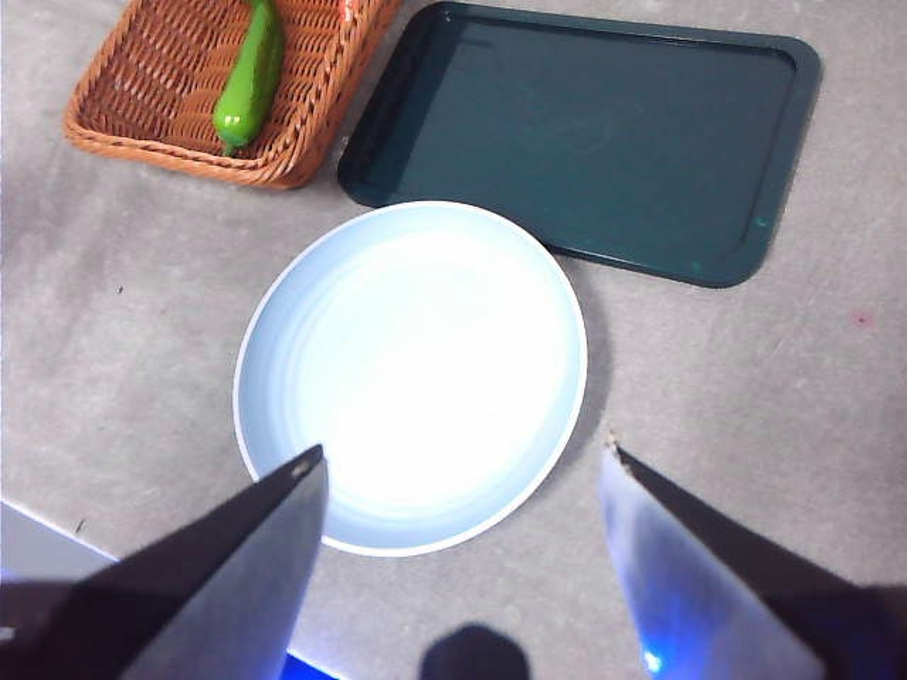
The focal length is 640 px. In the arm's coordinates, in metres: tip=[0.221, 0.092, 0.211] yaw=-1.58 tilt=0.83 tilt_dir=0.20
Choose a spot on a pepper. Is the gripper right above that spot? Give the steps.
Pepper: pixel (244, 105)
Going straight down, the gripper lands at: (554, 563)
Gap right in the image ≈ -0.186 m
Gap up in the image ≈ 0.286 m
Image right, in the arm's axes = (cos(yaw), sin(yaw)) = (cos(-1.58), sin(-1.58)) = (-0.009, -1.000)
Image up, in the arm's axes = (-sin(yaw), cos(yaw)) = (1.000, -0.009)
Move = gap right × image right + gap up × image up = -0.186 × (-0.009, -1.000) + 0.286 × (1.000, -0.009) = (0.288, 0.183) m
New position = tip + move = (0.221, 0.092) + (0.288, 0.183) = (0.509, 0.275) m
Length of the move = √(0.288² + 0.183²) = 0.341 m
Lined up (within 0.02 m)? 0.341 ≥ 0.02, so no
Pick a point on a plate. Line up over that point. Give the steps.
Plate: pixel (414, 346)
Going straight down, the gripper lands at: (554, 563)
Gap right in the image ≈ -0.075 m
Gap up in the image ≈ 0.121 m
Image right, in the arm's axes = (cos(yaw), sin(yaw)) = (cos(-1.58), sin(-1.58)) = (-0.009, -1.000)
Image up, in the arm's axes = (-sin(yaw), cos(yaw)) = (1.000, -0.009)
Move = gap right × image right + gap up × image up = -0.075 × (-0.009, -1.000) + 0.121 × (1.000, -0.009) = (0.122, 0.074) m
New position = tip + move = (0.221, 0.092) + (0.122, 0.074) = (0.343, 0.166) m
Length of the move = √(0.122² + 0.074²) = 0.143 m
Lined up before the move (within 0.02 m)? 0.143 ≥ 0.02, so no
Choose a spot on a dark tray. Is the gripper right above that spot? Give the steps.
Dark tray: pixel (638, 145)
Going straight down, the gripper lands at: (554, 563)
Gap right in the image ≈ 0.064 m
Gap up in the image ≈ 0.234 m
Image right, in the arm's axes = (cos(yaw), sin(yaw)) = (cos(-1.58), sin(-1.58)) = (-0.009, -1.000)
Image up, in the arm's axes = (-sin(yaw), cos(yaw)) = (1.000, -0.009)
Move = gap right × image right + gap up × image up = 0.064 × (-0.009, -1.000) + 0.234 × (1.000, -0.009) = (0.233, -0.066) m
New position = tip + move = (0.221, 0.092) + (0.233, -0.066) = (0.454, 0.026) m
Length of the move = √(0.233² + (-0.066)²) = 0.242 m
Lined up (within 0.02 m)? 0.242 ≥ 0.02, so no
